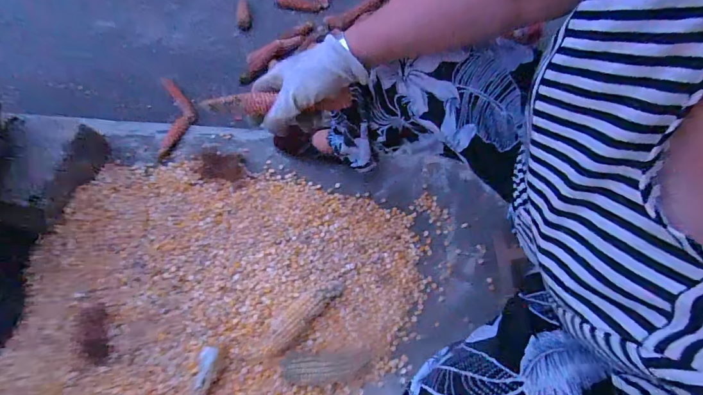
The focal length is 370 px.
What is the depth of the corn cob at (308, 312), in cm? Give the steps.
Edges: (337, 280), (264, 354)
True span ~ 18.7 cm
Apparent span = sqrt((337 - 264)**2 + (354 - 280)**2) = 104 px
Depth = focal length * true span / apparent span = 370 * 18.7 / 104 = 66.5 cm
